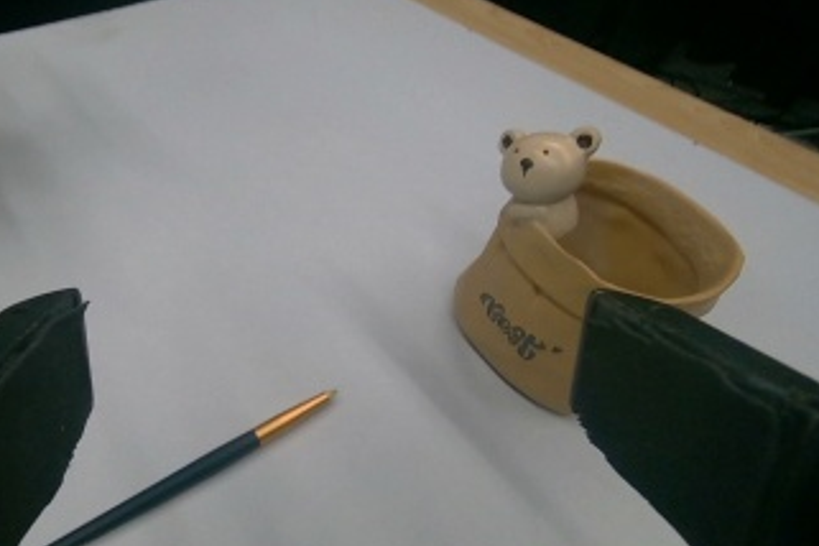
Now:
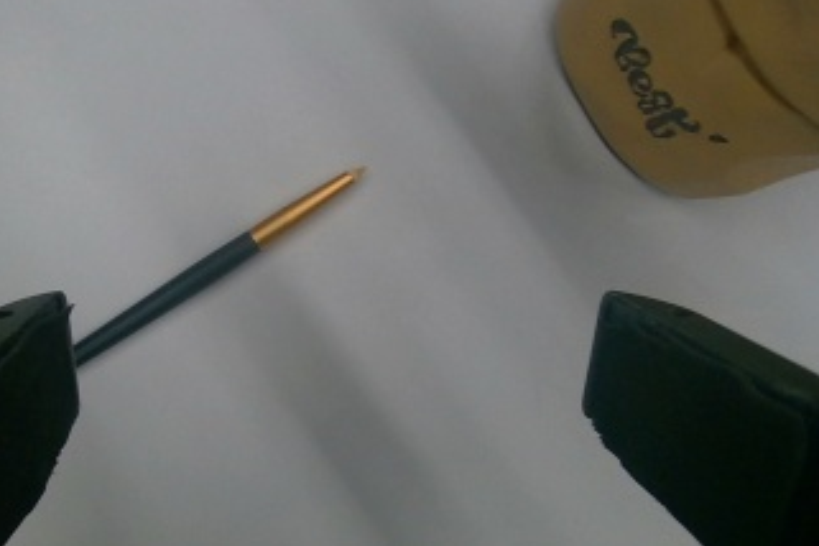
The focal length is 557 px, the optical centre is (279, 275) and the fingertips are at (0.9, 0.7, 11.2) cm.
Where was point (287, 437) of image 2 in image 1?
out of view
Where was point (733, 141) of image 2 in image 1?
[564, 349]
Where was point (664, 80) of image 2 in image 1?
[516, 319]
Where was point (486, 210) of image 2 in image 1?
[427, 422]
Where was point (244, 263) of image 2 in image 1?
[245, 457]
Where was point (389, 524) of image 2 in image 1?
out of view
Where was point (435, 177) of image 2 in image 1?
[387, 400]
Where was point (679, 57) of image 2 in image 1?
[517, 304]
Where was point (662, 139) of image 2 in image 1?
[529, 360]
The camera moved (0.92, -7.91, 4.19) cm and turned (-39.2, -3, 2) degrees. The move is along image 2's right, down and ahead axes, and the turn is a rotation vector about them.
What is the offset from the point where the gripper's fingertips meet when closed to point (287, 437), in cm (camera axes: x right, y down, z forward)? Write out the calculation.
Match in image 1: out of view, so can't triangulate
Estimated depth ≈ 17.0 cm
Right of the camera = (x - centre x) × depth / focal length = (287 - 279) × 17.0 / 557 = 0.2 cm
Down from the camera = (y - centre y) × depth / focal length = (437 - 275) × 17.0 / 557 = 4.9 cm
From the fingertips = (right, down, depth) - fingertips = (0.2, 4.9, 17.0) - (0.9, 0.7, 11.2) = (-0.7, 4.2, 5.8) cm
Would closing now pinch that exact spot? no
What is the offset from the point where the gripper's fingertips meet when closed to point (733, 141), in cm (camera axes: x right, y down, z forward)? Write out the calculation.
Match in image 1: (564, 349)
Lens distortion: small
With the camera's turn undone = (564, 349) rotated by (39.2, 3, -2) degrees = (652, -87)
Disparity in y = -87 - 141 = -228 px
Pixels from centre = -87 - 275 = -362 px
Depth = (focal length × move down - pixels from centre × move ahead) / disparity = (557 × (-7.91) - (-362) × 4.19) / (-228) = (-4405.87 - (-1516.78)) / (-228) = -2889.09 / (-228) = 12.7 cm
Right of the camera ≈ 10.5 cm
Down from the camera ≈ -3.1 cm
From the fingertips = (right, down, depth) - fingertips = (10.5, -3.1, 12.7) - (0.9, 0.7, 11.2) = (9.6, -3.8, 1.5) cm
Would closing now pinch that exact spot? no
